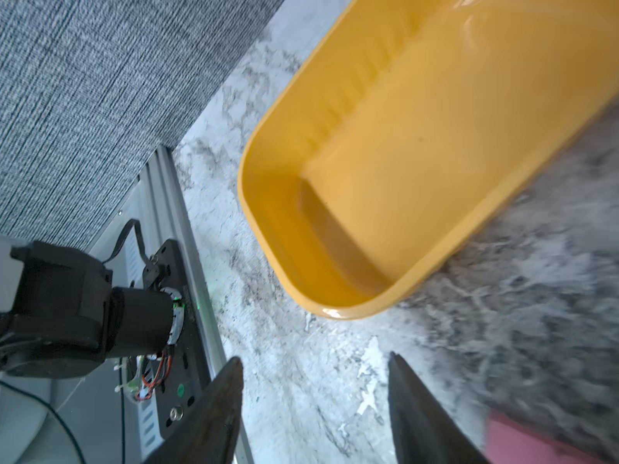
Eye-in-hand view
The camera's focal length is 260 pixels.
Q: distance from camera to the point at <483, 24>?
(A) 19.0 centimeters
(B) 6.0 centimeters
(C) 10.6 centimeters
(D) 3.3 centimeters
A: A
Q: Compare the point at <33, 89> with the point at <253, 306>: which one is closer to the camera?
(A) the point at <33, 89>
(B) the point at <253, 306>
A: B
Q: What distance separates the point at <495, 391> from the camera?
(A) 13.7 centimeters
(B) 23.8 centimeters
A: A
